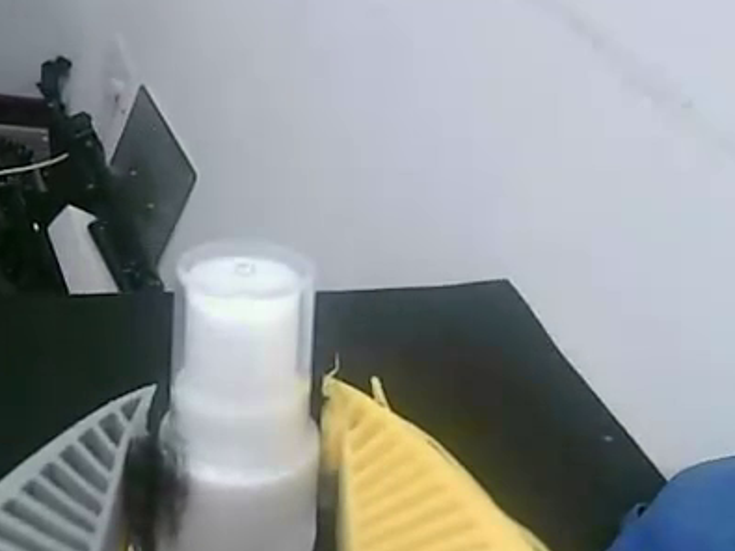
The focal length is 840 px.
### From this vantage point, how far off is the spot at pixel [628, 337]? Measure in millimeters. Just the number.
791

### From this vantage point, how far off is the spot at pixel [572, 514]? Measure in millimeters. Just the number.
673

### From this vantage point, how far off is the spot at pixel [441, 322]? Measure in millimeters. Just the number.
787

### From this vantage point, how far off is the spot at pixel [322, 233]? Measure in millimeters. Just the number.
1123

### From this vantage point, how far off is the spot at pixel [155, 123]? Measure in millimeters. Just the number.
1483

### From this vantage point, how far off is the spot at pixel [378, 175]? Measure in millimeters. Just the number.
1029

